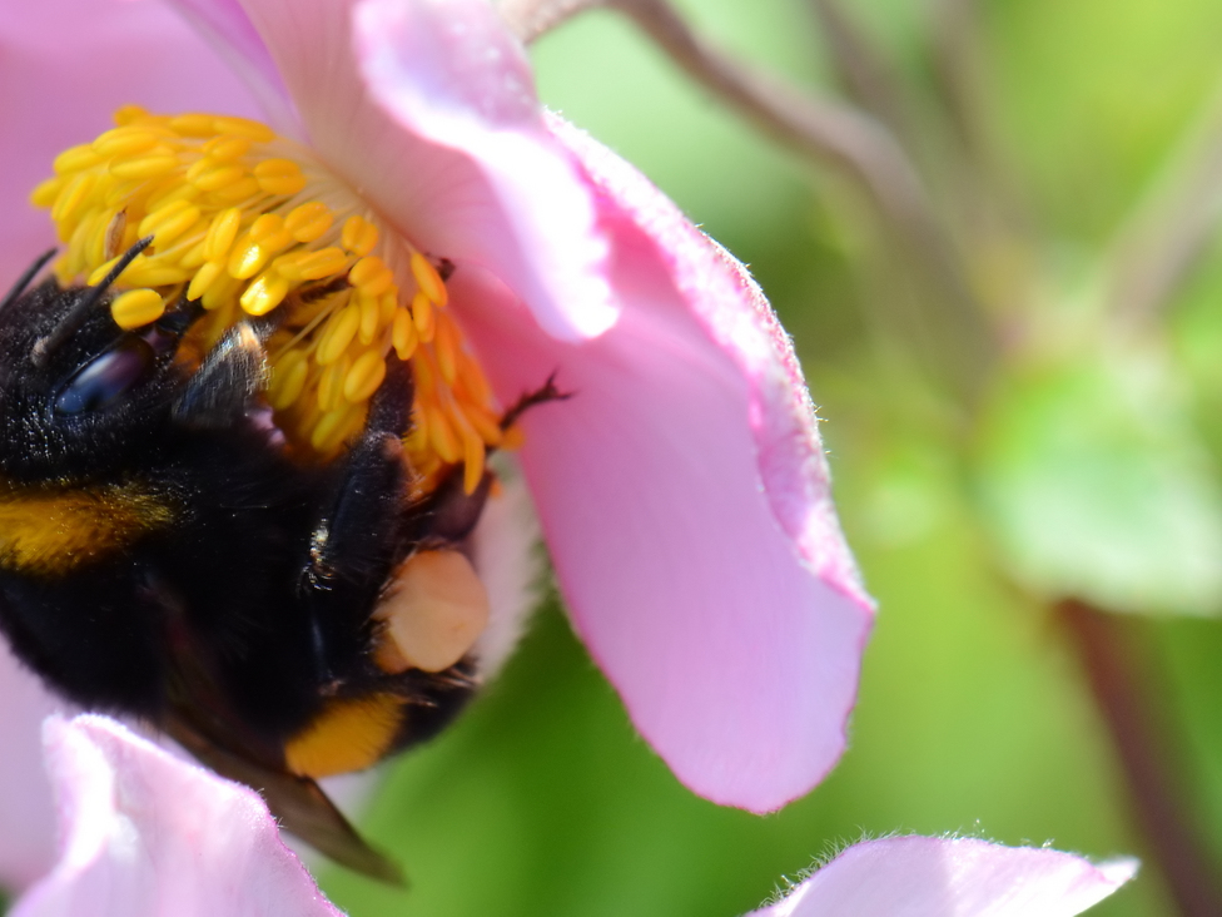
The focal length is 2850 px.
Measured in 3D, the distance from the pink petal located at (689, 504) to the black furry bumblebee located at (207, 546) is 0.013 m.
